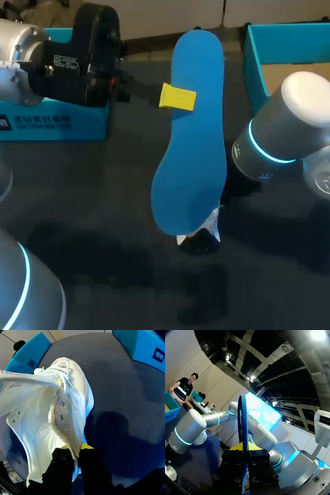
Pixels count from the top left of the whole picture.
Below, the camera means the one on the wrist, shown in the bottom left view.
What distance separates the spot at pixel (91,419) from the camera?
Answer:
Approximately 153 mm.
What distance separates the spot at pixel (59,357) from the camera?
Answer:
Approximately 225 mm.
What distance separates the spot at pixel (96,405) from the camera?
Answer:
Approximately 156 mm.
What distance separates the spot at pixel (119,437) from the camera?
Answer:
Approximately 131 mm.
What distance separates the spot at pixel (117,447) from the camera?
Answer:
Approximately 128 mm.
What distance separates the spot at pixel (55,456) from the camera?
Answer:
Approximately 64 mm.
